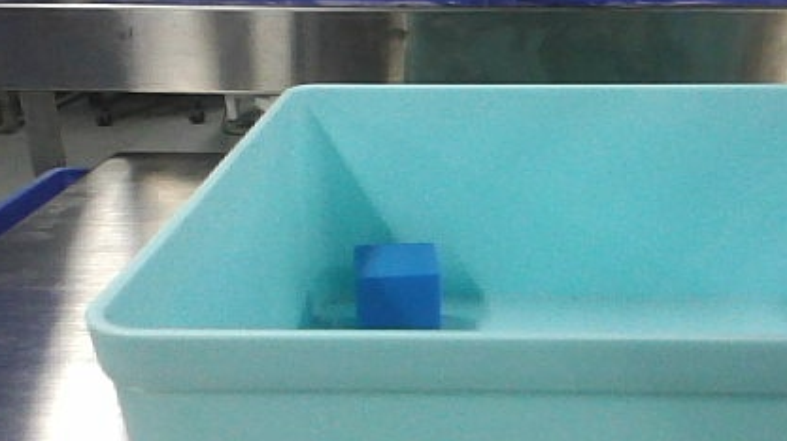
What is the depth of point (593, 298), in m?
0.433
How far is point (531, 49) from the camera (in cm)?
62.4
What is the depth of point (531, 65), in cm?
62.7
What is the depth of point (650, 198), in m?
0.416
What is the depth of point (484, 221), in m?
0.426
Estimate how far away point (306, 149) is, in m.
0.413
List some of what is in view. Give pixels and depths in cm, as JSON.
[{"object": "blue foam cube", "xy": [399, 285], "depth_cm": 37.8}, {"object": "stainless steel shelf rack", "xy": [63, 49], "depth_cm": 64.6}]
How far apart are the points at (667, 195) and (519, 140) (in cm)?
7.0
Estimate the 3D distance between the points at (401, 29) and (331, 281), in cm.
25.8
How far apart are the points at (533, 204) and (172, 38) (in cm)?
34.2
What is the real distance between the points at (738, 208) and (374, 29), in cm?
31.1
